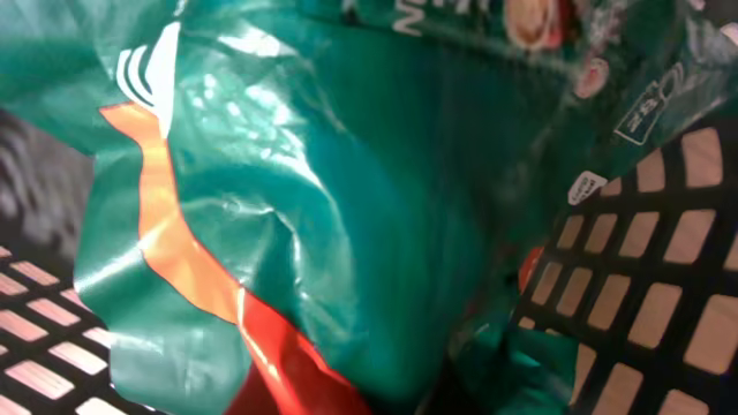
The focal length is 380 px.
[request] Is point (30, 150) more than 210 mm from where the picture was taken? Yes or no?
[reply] Yes.
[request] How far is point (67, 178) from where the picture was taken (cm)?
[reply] 27.4 cm.
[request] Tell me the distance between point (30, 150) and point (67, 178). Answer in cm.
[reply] 3.2 cm.
